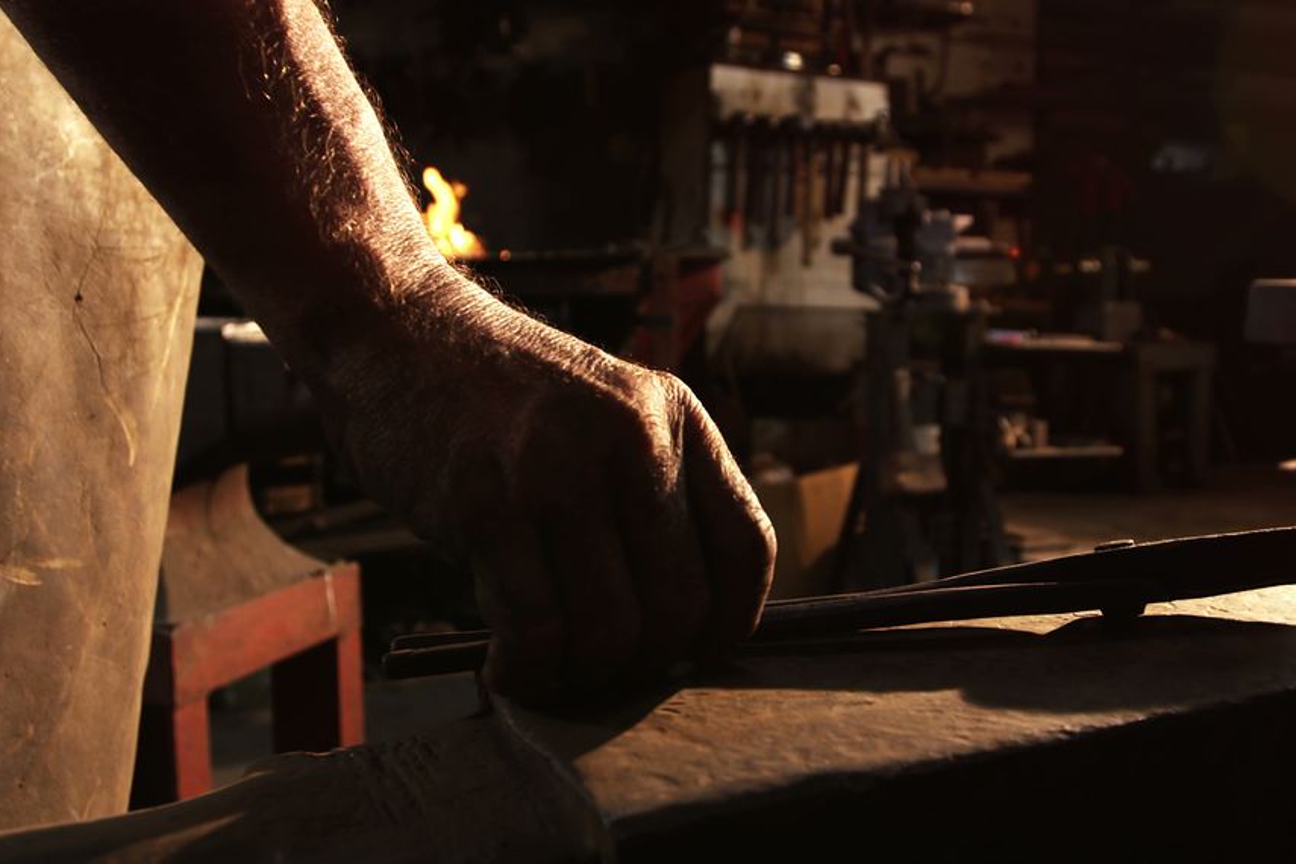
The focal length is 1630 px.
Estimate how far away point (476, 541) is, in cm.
68.7
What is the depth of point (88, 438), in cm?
86.5
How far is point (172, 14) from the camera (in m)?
0.72
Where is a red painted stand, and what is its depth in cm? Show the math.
Location: (240, 652)
Opposite edges: (137, 754), (358, 613)
Apparent size = √((358 - 137)² + (754 - 613)²) = 262 px
Actual size ≈ 24.0 cm
Distance = focal length · actual size / apparent size = 1630 · 24.0 / 262 = 149.3 cm
